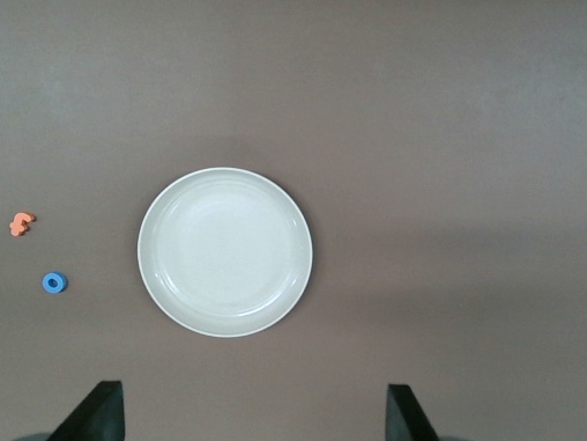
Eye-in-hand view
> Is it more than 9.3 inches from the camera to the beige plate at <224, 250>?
Yes.
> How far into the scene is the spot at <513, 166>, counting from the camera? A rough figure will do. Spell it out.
Twenty-one inches.
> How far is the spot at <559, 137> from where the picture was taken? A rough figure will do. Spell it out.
Twenty inches.
